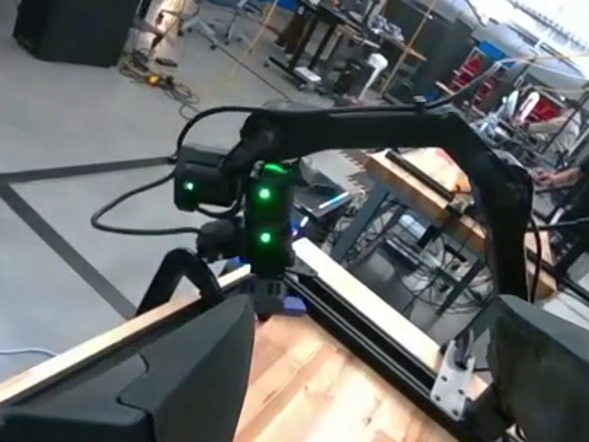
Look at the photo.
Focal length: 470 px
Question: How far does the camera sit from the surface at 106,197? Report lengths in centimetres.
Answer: 222.3 cm

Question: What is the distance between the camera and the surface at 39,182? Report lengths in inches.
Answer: 82.1 in

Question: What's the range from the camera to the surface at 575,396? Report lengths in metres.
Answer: 0.071 m

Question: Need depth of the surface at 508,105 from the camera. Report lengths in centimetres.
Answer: 274.6 cm

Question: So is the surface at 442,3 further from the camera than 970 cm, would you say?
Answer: No

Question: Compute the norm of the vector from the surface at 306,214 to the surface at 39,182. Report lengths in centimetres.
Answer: 116.1 cm

